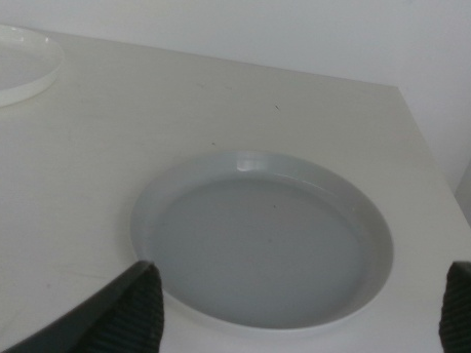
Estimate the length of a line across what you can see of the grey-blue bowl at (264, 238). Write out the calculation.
Real span ≈ 18.5 cm
Edge pixels: (131, 221), (392, 258)
Span in the image = √((392 − 131)² + (258 − 221)²) = 264 px
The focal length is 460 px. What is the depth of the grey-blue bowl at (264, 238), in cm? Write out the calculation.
Depth = focal length × real span ÷ span in the image = 460 × 18.5 ÷ 264 = 32.2 cm
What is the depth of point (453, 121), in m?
0.68
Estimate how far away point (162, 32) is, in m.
0.60
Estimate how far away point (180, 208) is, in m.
0.35
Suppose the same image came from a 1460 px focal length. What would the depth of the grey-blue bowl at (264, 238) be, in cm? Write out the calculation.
Depth = focal length × real span ÷ span in the image = 1460 × 18.5 ÷ 264 = 102.3 cm
